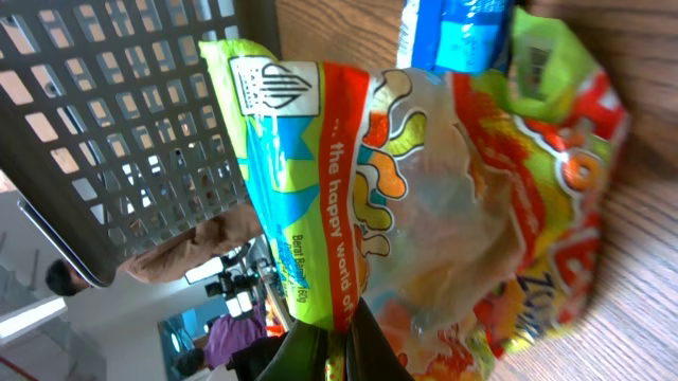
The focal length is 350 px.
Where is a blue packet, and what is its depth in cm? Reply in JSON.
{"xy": [456, 35], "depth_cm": 13.0}
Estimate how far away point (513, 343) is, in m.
0.14
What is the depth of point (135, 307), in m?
4.02
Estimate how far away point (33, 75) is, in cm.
27.3
